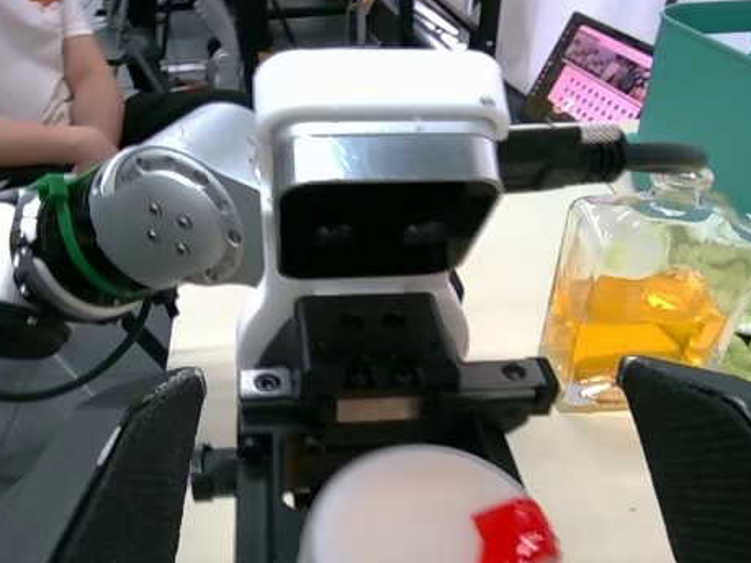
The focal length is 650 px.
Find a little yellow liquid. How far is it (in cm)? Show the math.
Pixel: (663, 316)
Edges: (540, 348), (722, 330)
Span in pixels = √((722 − 540)² + (348 − 330)²) = 183 px
Actual span ≈ 9.9 cm
Distance from the camera = focal length × actual span / span in pixels = 650 × 9.9 / 183 = 35.2 cm
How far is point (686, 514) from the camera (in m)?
0.09
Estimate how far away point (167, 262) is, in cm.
25.4
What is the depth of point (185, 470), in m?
0.09
